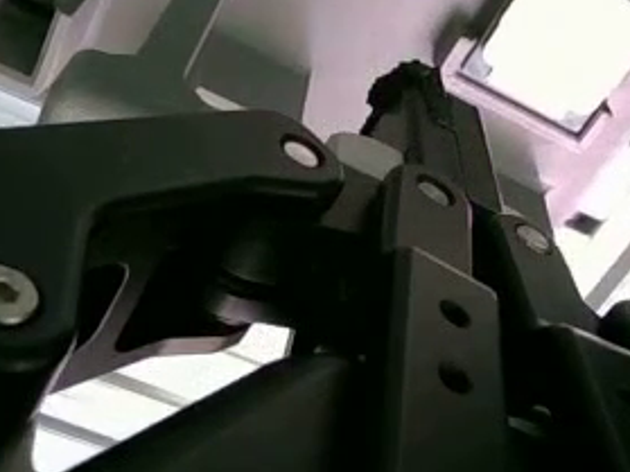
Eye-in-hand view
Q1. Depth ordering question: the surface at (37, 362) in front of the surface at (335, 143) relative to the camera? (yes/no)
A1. yes

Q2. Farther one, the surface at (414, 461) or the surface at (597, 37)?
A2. the surface at (597, 37)

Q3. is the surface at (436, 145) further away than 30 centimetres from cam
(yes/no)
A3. no

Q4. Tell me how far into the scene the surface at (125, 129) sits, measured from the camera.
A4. around 10 centimetres

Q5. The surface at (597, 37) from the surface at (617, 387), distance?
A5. around 19 centimetres

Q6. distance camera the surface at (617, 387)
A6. around 9 centimetres

